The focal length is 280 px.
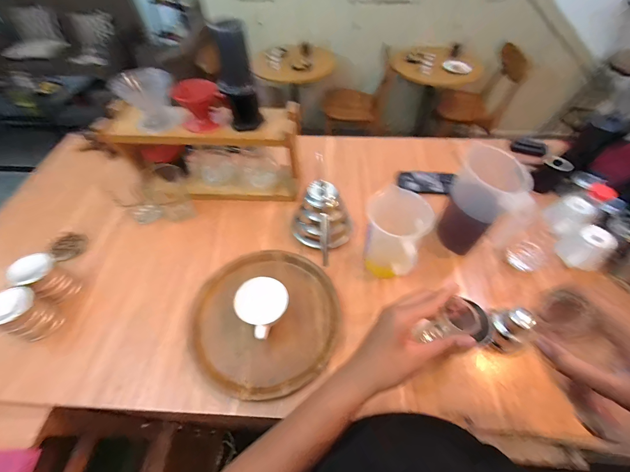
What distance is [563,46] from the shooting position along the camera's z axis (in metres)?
1.916

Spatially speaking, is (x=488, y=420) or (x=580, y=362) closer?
(x=580, y=362)

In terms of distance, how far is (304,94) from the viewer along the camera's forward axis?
2.330 metres

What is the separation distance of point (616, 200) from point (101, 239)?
47.84 inches

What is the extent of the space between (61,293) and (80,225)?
19.2 cm

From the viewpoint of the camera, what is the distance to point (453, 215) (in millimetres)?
668

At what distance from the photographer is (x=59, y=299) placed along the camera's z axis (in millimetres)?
565

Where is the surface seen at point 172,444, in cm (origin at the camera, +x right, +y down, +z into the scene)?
(-44.0, 64.4, 86.6)

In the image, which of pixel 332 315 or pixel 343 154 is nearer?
pixel 332 315

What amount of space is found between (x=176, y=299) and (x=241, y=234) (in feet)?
0.686

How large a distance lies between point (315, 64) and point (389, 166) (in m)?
1.677

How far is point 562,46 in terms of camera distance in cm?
192.2

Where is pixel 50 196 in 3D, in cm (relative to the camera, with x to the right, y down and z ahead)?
(-71.3, -10.6, 75.7)

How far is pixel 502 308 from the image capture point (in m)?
0.554

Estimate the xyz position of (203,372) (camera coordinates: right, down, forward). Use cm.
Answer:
(-19.8, 24.2, 49.7)

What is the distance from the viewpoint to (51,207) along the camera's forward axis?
2.383ft

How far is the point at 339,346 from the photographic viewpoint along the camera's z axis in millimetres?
519

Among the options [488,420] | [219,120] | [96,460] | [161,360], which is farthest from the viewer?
[96,460]

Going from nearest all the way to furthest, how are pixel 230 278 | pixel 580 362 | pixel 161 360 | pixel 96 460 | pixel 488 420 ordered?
1. pixel 580 362
2. pixel 488 420
3. pixel 161 360
4. pixel 230 278
5. pixel 96 460

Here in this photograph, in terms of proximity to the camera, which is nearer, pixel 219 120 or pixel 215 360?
pixel 215 360

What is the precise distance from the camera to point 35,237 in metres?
0.661

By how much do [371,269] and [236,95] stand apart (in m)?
0.459

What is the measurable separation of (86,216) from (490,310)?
94.8cm
